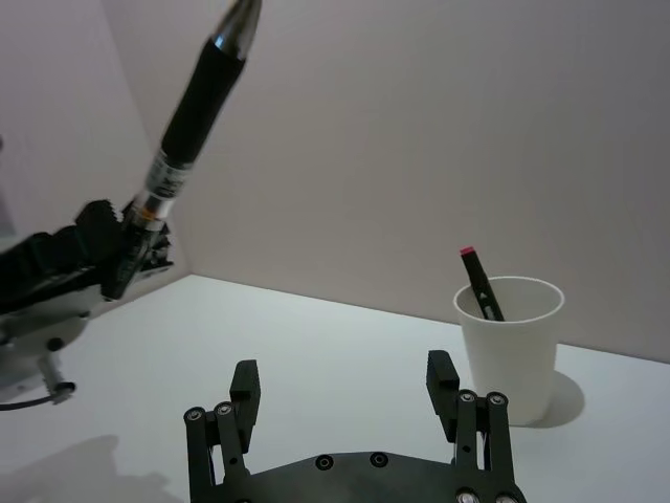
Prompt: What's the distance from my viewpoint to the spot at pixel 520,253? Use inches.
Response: 17.8 inches.

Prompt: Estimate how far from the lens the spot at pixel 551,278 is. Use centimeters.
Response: 44.1 centimeters.

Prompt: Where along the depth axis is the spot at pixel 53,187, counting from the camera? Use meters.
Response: 0.677 meters.

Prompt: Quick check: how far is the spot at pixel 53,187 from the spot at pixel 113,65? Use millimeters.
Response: 258 millimeters.

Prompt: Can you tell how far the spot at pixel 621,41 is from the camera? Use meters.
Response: 0.326 meters.

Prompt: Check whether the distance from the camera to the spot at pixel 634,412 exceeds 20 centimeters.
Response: Yes.

